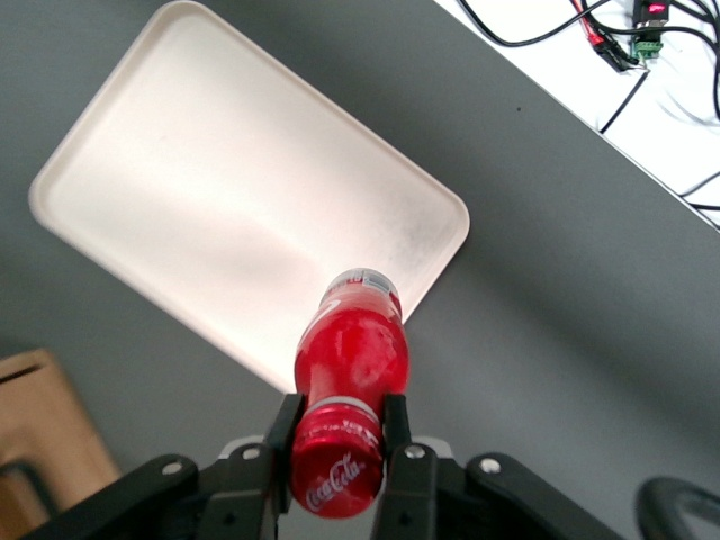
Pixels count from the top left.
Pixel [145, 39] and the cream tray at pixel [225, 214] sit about 19.4 cm from each other.
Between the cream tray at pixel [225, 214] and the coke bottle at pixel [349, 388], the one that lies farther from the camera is the cream tray.
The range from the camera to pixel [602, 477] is 49.0 cm.
